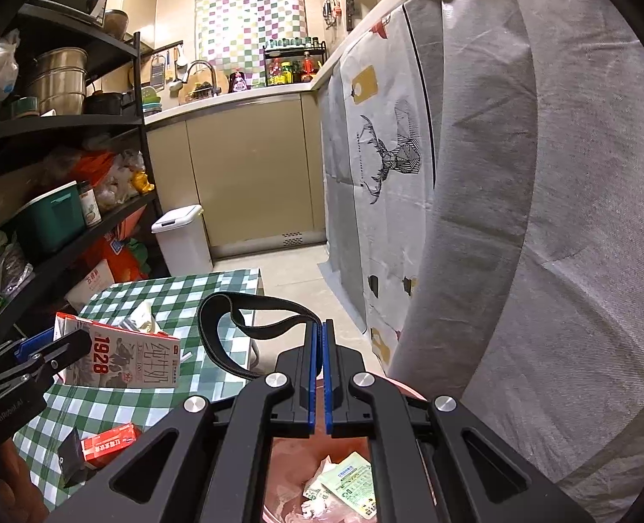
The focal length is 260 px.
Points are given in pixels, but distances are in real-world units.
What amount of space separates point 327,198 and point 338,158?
40.5 centimetres

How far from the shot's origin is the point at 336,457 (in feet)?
1.28

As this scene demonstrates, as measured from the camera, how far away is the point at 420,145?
327 mm

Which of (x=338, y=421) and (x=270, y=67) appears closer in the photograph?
(x=338, y=421)

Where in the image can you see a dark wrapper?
[73,455]

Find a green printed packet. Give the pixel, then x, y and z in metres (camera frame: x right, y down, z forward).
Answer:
(353,485), at (0.054, 0.374, 0.316)

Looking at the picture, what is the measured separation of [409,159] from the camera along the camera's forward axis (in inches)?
14.31

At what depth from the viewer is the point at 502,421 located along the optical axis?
19.7cm

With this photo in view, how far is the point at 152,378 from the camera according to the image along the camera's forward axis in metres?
0.17

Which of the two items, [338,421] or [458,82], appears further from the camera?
[458,82]

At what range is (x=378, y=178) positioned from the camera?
1.568 feet

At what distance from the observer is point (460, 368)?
0.28 m

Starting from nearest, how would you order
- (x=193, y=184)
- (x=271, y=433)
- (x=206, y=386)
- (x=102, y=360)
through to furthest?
1. (x=271, y=433)
2. (x=102, y=360)
3. (x=206, y=386)
4. (x=193, y=184)

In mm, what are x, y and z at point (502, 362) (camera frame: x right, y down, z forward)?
(196, 108, 219)

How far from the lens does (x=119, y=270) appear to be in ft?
2.52

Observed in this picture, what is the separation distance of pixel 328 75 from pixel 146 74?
1440 mm

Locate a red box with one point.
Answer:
[109, 445]

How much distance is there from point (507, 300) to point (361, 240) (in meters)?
0.46

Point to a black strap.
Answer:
[238,323]

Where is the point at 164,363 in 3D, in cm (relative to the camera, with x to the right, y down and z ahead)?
(-13.4, 8.7, 18.1)

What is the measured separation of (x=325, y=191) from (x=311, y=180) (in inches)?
5.41
